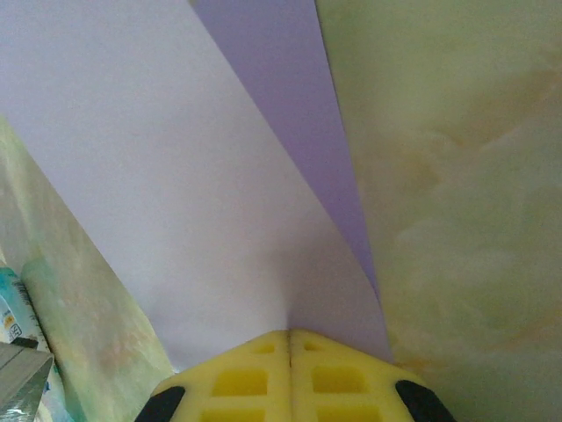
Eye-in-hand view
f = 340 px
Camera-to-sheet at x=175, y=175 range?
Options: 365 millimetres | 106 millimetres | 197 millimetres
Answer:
106 millimetres
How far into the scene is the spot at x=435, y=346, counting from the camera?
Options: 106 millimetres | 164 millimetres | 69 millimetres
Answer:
69 millimetres
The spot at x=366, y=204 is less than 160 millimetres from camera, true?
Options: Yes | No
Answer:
Yes
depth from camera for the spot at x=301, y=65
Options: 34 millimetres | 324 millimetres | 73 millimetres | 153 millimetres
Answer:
73 millimetres
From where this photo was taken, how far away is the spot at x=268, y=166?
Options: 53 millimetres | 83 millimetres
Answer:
83 millimetres
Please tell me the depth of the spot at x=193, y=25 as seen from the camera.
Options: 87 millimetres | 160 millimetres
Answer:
87 millimetres
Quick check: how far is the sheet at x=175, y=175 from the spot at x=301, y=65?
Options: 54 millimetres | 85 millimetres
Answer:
54 millimetres
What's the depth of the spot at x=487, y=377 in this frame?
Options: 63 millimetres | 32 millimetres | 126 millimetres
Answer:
63 millimetres
